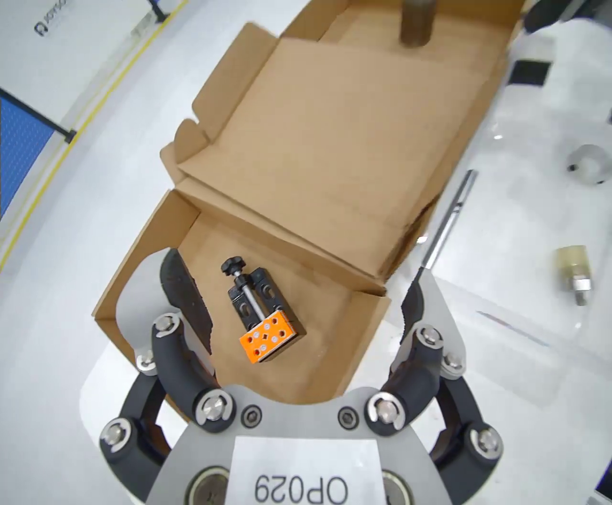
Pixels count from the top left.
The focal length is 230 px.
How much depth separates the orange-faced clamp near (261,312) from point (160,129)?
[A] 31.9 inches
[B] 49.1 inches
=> B
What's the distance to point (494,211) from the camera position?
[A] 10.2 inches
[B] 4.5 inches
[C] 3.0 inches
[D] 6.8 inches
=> A
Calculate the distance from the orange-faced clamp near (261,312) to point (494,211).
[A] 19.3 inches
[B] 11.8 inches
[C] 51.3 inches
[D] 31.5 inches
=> B
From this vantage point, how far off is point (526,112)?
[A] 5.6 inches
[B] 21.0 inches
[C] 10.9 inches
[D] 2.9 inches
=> C
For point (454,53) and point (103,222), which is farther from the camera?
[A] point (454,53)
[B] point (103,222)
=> B
